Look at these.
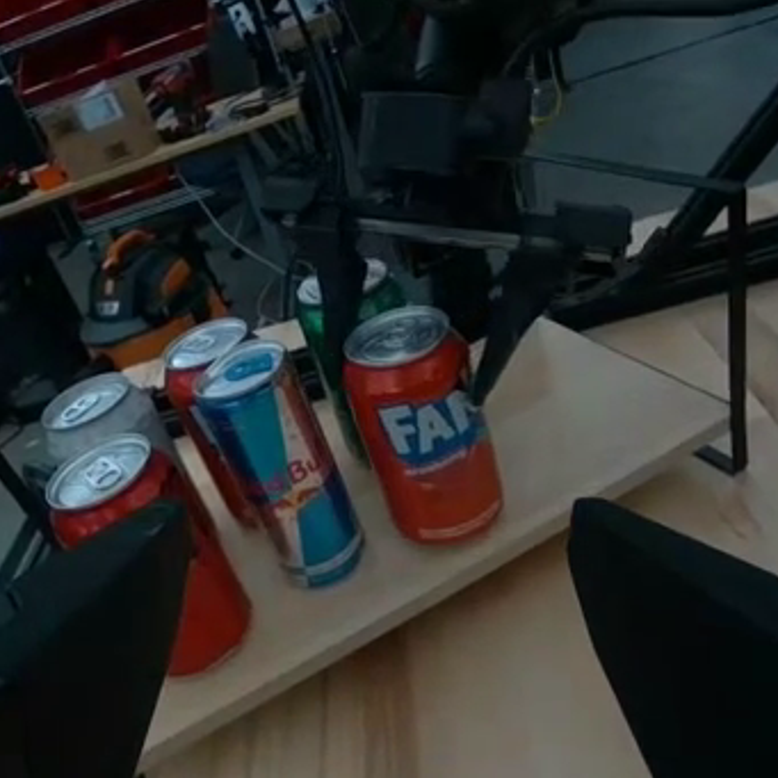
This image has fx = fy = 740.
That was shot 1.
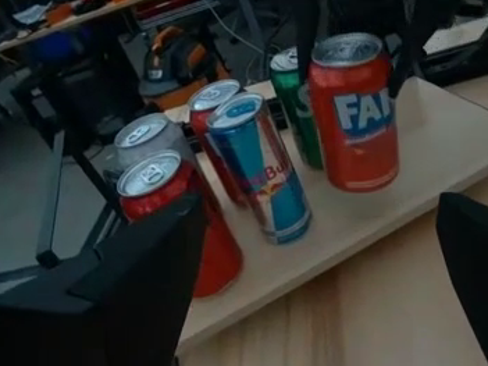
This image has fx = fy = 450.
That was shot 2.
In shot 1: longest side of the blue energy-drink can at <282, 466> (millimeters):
138
